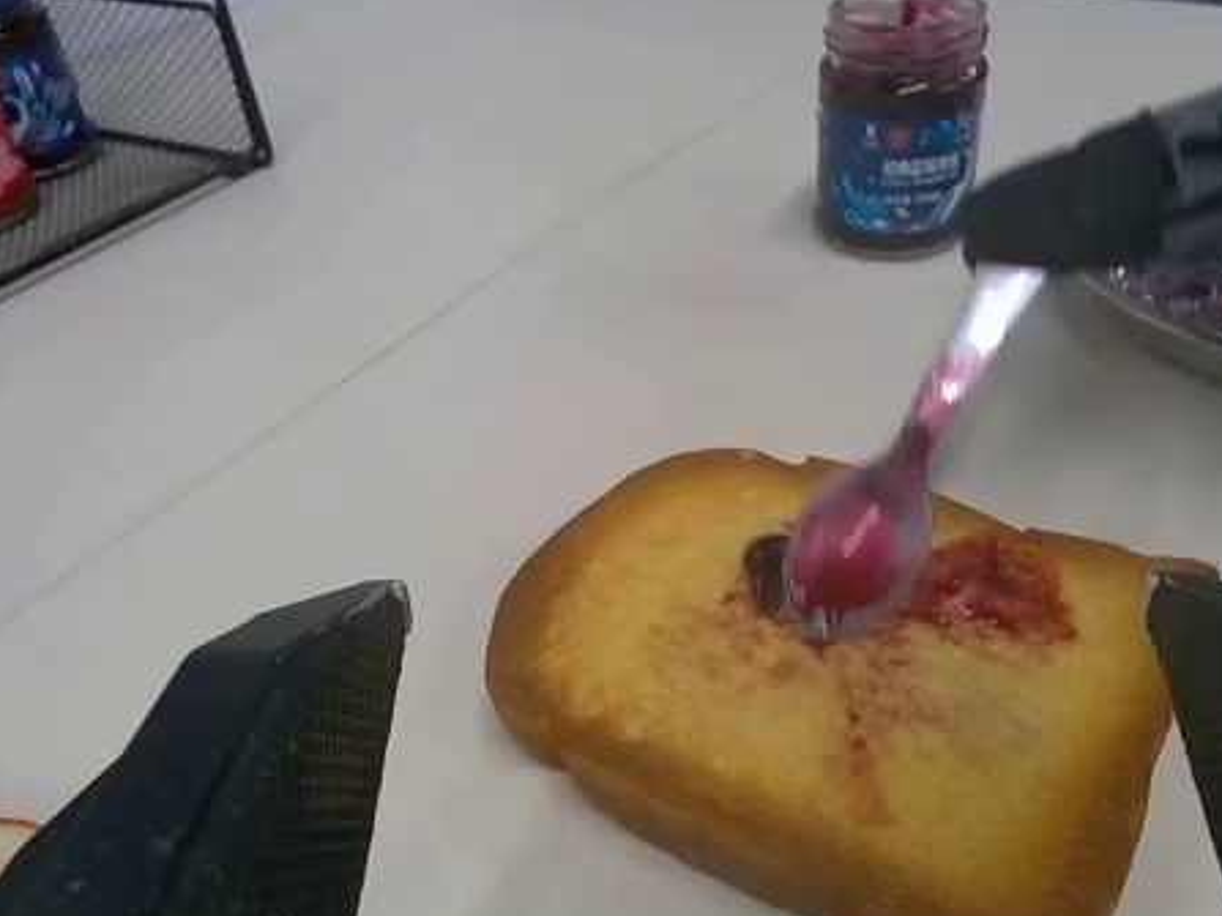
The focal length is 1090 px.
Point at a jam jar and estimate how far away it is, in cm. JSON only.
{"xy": [906, 69], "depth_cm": 33.8}
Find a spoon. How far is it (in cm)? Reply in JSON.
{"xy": [865, 534], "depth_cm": 21.8}
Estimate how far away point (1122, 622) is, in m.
0.22
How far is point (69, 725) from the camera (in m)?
0.24
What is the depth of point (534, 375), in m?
0.34
